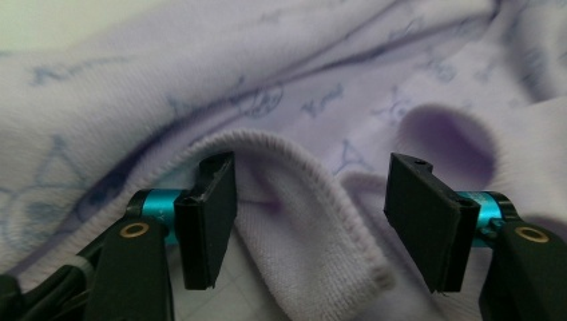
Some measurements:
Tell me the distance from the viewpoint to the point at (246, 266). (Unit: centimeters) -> Roughly 8.8 cm
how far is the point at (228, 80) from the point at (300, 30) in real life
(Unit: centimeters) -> Roughly 4.8 cm
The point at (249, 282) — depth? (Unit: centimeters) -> Roughly 8.6 cm
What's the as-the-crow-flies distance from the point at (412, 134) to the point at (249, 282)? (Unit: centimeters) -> Roughly 10.3 cm
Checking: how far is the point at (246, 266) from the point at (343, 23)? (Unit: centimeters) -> Roughly 13.0 cm
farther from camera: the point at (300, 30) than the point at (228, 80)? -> Yes
